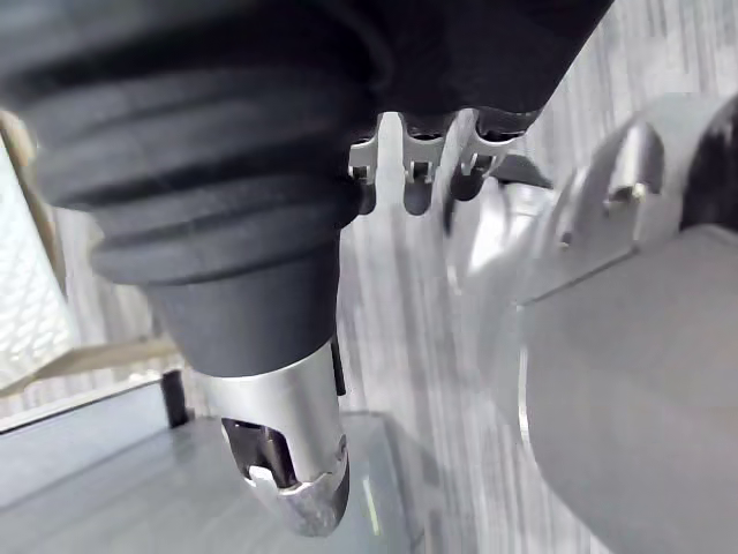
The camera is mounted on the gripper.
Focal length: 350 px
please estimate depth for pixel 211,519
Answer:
0.420 meters.
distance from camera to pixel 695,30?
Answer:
0.419 meters.
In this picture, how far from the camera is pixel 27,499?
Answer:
0.540 meters.
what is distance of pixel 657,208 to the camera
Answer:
0.091 meters.
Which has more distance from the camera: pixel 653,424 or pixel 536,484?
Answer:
Pixel 536,484.
